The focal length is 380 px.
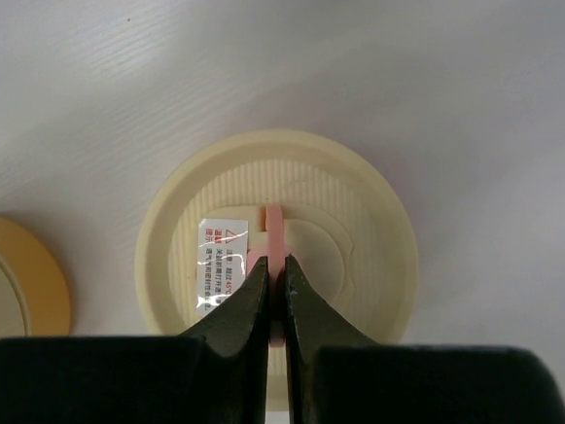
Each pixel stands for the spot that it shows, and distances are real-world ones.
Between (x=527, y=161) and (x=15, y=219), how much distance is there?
29.7 centimetres

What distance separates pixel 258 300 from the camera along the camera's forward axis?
100 millimetres

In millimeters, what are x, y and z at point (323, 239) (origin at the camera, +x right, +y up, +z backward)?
(16, -11, -153)

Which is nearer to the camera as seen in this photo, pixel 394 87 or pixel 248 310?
pixel 248 310

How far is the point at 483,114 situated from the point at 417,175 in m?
0.047

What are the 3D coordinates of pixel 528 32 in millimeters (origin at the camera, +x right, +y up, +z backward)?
(129, 94, -196)

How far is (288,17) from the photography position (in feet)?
0.679

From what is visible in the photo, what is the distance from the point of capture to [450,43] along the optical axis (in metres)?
0.200

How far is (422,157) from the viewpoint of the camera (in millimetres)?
205

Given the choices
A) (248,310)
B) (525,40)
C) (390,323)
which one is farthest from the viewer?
(525,40)

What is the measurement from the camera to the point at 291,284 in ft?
0.370

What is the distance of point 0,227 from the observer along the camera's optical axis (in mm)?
213

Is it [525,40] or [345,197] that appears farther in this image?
[525,40]

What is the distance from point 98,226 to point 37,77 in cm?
9.4

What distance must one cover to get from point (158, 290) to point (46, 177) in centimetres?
12.3

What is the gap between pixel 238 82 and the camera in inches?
8.35

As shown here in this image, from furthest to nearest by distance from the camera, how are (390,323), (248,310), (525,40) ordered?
(525,40), (390,323), (248,310)

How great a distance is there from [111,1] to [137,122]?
69mm

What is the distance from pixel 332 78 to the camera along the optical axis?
0.207 meters

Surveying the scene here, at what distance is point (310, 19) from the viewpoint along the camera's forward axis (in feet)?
0.676

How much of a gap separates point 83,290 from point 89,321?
0.020 metres

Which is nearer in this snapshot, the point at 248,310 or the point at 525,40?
the point at 248,310

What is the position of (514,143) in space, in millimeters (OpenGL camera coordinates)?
(124, 37, -200)
